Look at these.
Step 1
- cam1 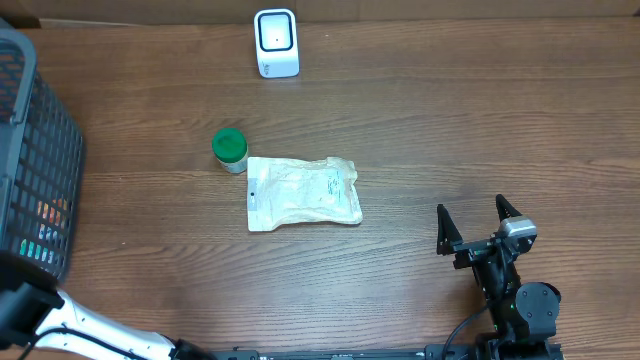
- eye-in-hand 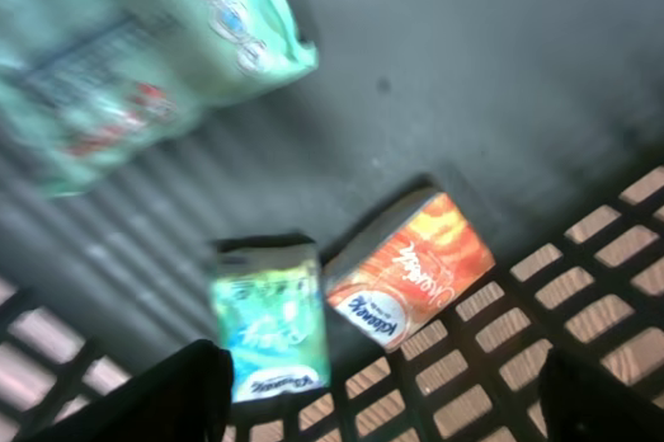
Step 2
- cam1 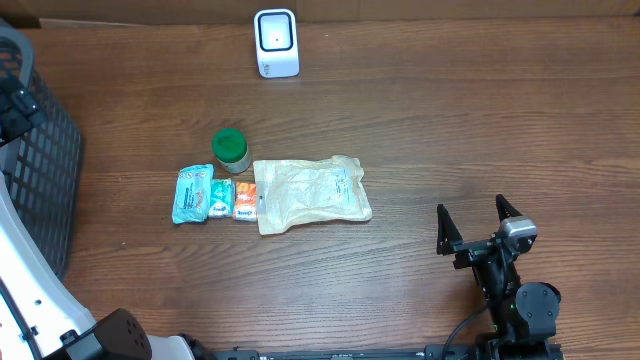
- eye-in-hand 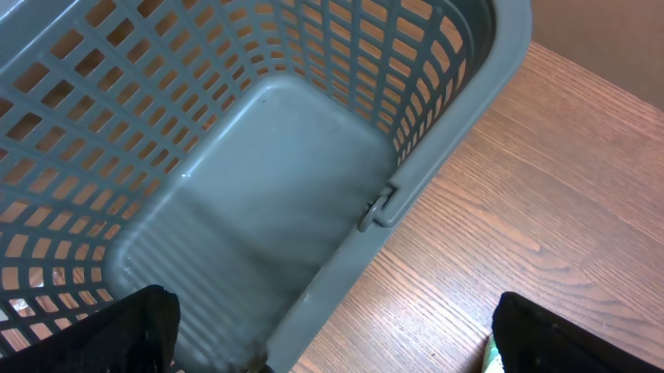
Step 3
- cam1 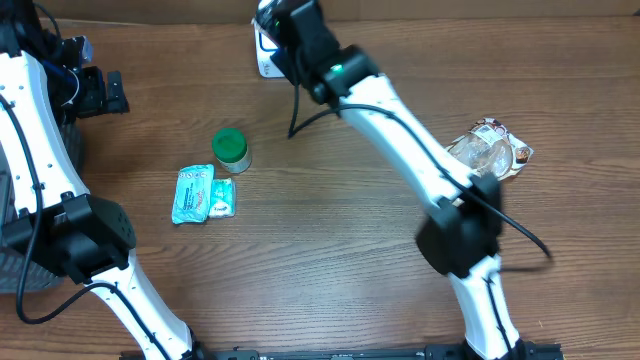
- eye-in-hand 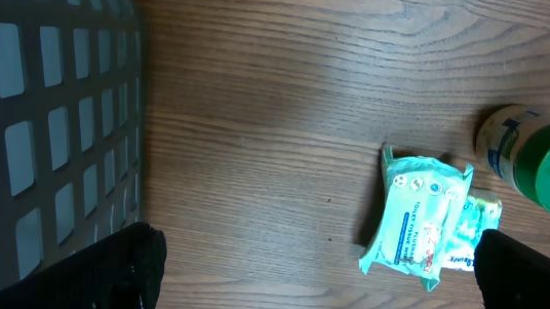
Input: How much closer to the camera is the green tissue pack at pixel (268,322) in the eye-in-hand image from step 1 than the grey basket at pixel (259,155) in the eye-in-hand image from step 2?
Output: 24.9 centimeters
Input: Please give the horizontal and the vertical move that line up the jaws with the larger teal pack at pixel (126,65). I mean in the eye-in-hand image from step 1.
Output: Left: 8.9 centimeters; up: 5.7 centimeters
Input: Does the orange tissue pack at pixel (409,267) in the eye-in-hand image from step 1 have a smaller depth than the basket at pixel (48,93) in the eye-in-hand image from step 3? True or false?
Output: False
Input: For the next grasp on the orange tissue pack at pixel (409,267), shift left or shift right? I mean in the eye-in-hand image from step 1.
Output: Right
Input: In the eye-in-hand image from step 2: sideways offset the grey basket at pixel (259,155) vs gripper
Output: Left: 9.6 centimeters
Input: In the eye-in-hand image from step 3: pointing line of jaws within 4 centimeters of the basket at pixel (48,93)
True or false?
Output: False
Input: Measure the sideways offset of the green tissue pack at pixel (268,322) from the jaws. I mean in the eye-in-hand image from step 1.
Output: Left: 5.2 centimeters
